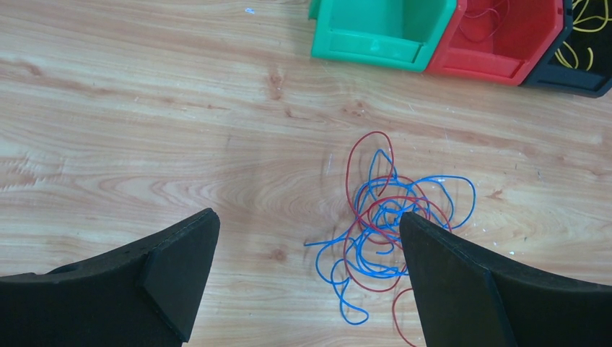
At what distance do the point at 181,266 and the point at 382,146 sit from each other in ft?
0.881

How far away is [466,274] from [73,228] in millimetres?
309

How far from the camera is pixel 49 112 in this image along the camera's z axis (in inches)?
10.58

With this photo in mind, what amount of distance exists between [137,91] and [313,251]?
0.226 metres

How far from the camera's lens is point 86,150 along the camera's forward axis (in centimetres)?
27.3

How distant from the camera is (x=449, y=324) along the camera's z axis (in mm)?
96

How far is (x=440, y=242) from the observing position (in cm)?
10.4

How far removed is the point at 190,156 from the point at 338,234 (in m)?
0.164

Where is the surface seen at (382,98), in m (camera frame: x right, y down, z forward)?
(0.078, -0.085, 0.341)

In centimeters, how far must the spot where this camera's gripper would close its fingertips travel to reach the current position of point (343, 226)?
17.9

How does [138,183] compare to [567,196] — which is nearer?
[138,183]

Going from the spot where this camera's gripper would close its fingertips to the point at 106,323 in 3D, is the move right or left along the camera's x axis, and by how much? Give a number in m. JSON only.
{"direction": "left", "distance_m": 0.045}

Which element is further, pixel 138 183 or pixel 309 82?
pixel 309 82

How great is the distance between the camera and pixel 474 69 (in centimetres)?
32.8

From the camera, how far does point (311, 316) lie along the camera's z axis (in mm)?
308

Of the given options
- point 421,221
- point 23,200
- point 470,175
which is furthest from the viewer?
point 470,175

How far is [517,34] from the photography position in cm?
34.1

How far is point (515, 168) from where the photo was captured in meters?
0.375

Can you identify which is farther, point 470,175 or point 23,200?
point 470,175

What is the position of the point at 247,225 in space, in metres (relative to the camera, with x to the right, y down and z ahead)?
(-0.062, 0.047, 0.300)

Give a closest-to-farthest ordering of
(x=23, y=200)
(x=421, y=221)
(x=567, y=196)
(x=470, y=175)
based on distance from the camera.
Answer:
(x=421, y=221), (x=23, y=200), (x=470, y=175), (x=567, y=196)

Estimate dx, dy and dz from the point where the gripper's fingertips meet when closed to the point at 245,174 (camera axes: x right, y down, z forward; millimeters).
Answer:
(-64, -21, 154)

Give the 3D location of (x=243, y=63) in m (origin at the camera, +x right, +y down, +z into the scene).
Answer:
(-0.068, -0.112, 0.310)

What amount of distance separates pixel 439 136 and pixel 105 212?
1.135 ft

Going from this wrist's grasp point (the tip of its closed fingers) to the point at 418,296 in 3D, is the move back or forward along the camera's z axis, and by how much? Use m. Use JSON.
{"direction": "back", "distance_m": 0.027}

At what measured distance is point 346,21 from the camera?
335 millimetres

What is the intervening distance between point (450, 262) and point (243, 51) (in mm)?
285
